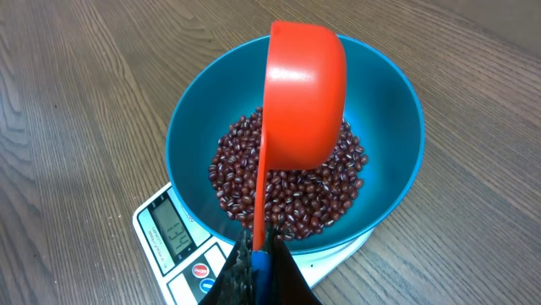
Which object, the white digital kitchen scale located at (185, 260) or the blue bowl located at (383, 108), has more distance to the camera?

The white digital kitchen scale.

